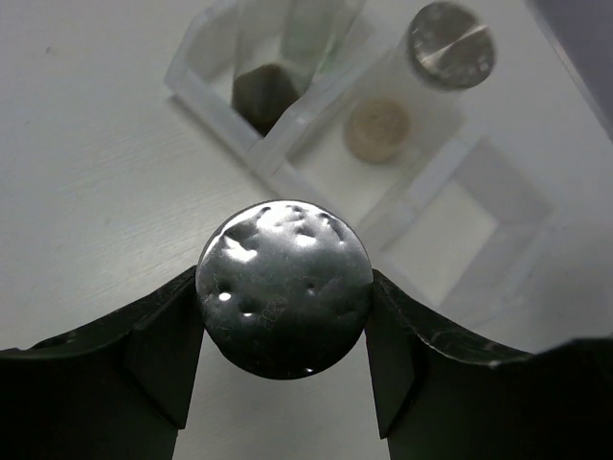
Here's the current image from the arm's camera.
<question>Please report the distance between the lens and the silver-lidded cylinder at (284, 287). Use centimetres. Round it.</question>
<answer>It's about 12 centimetres away.</answer>
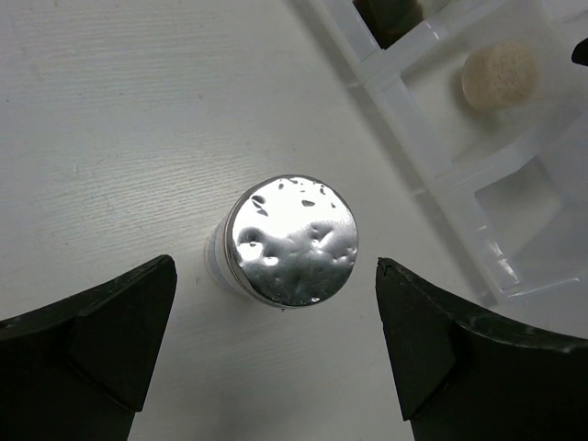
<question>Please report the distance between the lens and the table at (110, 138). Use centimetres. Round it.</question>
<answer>It's about 27 centimetres away.</answer>
